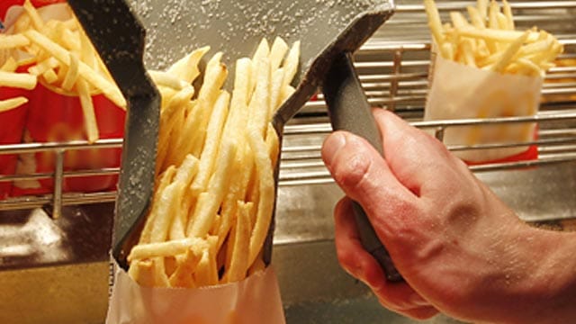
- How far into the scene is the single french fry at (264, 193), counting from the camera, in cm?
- around 79.2cm
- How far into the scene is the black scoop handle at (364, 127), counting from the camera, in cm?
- around 81.2cm
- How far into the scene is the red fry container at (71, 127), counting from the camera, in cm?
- around 95.5cm
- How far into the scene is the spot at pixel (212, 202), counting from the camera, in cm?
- around 78.9cm
